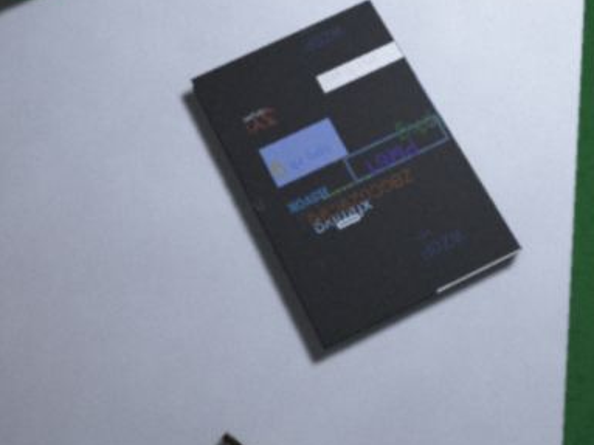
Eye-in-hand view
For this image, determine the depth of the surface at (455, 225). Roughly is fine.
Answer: 41 cm
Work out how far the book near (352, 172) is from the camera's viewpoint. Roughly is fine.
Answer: 42 cm
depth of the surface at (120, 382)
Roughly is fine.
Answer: 39 cm
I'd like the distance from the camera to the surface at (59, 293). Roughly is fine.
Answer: 41 cm
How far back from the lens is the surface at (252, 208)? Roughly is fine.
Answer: 42 cm
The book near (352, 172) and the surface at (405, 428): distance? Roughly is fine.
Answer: 15 cm
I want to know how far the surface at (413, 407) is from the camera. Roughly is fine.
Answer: 39 cm
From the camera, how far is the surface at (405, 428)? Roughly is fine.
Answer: 39 cm
